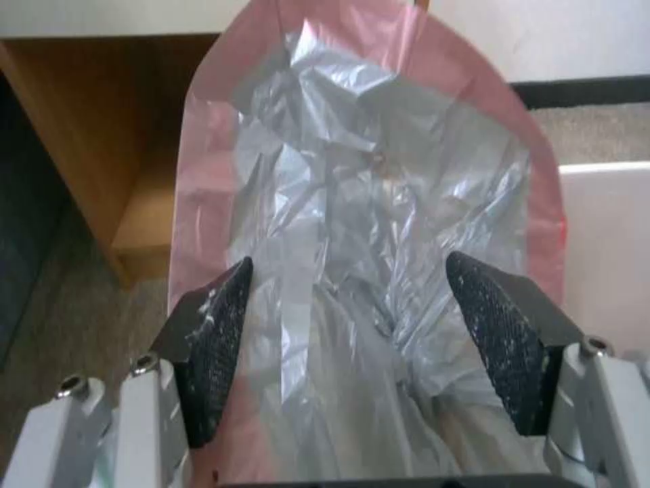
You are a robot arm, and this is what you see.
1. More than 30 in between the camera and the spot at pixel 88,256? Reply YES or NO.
NO.
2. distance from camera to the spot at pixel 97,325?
Around 17.7 in.
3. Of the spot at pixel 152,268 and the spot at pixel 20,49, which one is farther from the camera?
The spot at pixel 152,268 is the more distant one.
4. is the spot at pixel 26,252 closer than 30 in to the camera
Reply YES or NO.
YES.
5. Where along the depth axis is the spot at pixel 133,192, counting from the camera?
That's 19.1 in.
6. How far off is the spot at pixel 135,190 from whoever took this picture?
That's 19.3 in.
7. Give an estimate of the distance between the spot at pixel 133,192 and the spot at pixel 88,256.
They're about 4.2 in apart.
